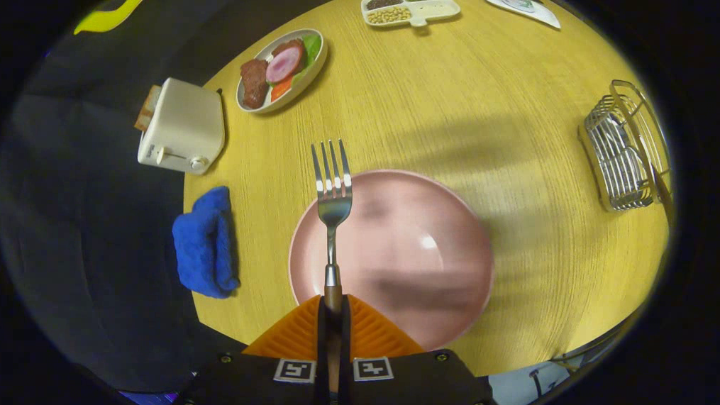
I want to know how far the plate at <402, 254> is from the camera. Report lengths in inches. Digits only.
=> 7.8
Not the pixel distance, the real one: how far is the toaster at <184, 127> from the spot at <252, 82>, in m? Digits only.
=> 0.143
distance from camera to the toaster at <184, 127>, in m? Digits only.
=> 0.278
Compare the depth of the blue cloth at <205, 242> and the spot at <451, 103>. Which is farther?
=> blue cloth at <205, 242>
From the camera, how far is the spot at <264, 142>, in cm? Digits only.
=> 31.0
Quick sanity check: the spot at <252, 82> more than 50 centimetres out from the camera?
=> no
